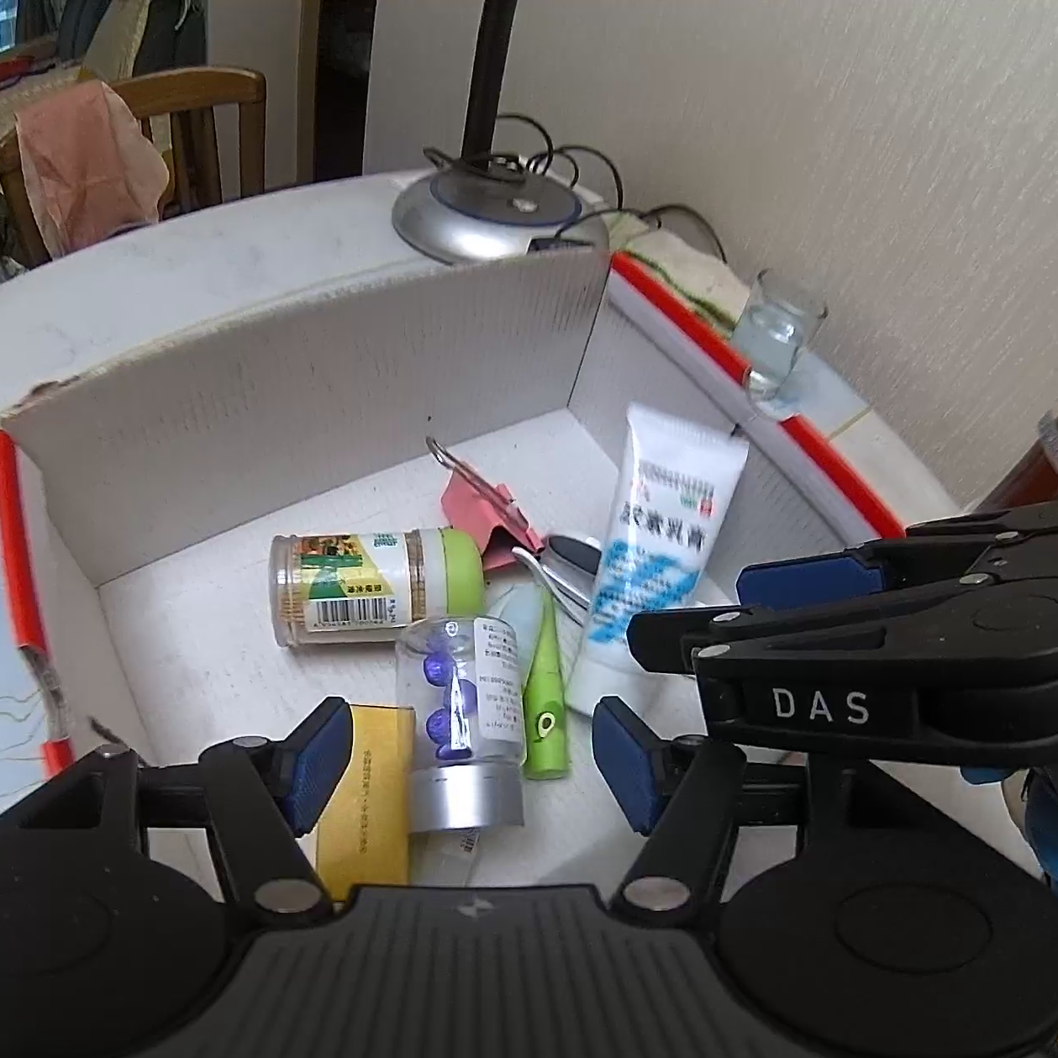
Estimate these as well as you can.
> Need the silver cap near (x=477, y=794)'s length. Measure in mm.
Maybe 35 millimeters.
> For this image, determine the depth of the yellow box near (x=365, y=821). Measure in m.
I'd say 0.191 meters.
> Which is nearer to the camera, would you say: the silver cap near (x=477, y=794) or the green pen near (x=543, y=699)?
That would be the silver cap.
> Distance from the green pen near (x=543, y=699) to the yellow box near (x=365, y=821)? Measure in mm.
They're about 86 millimeters apart.
